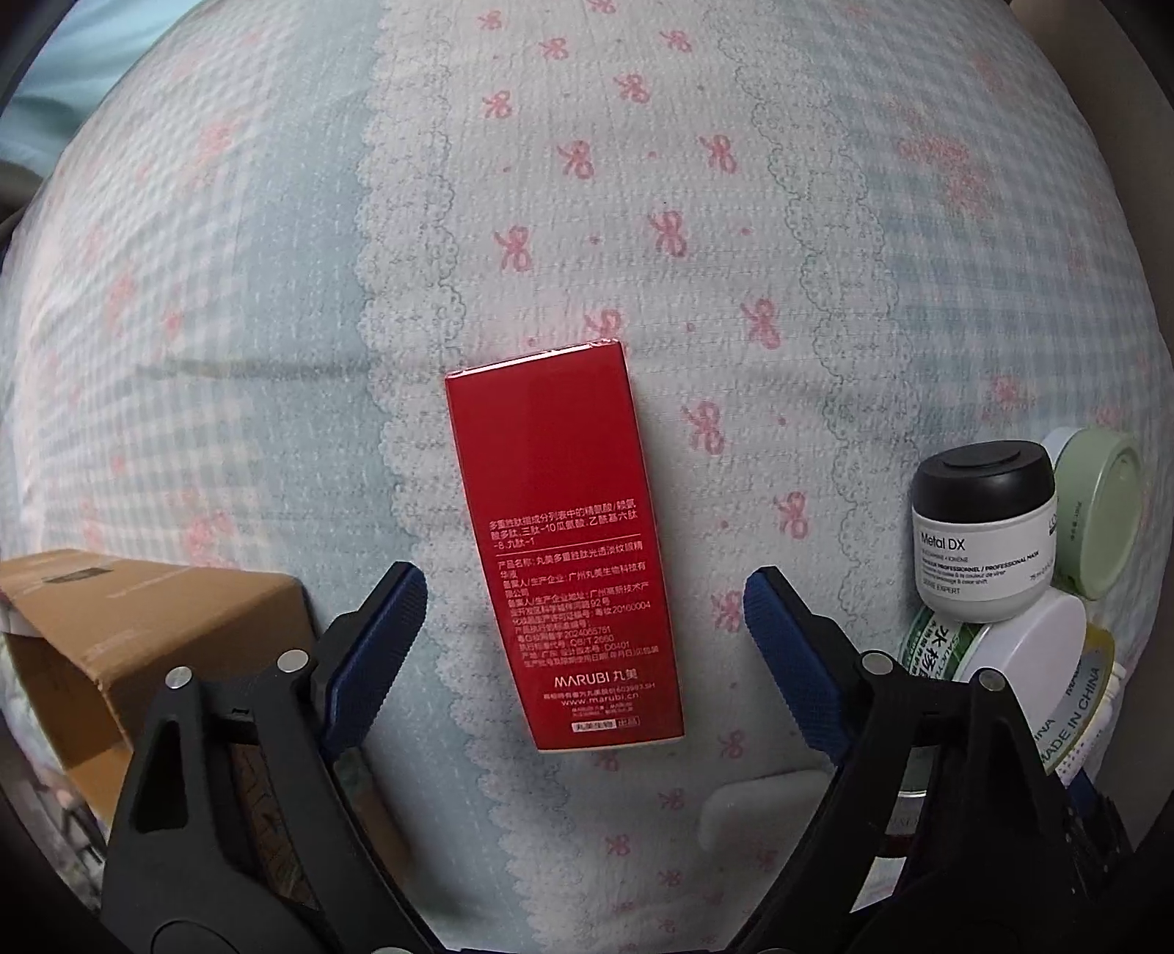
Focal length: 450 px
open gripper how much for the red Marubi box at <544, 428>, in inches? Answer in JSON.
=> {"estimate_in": 1.6}
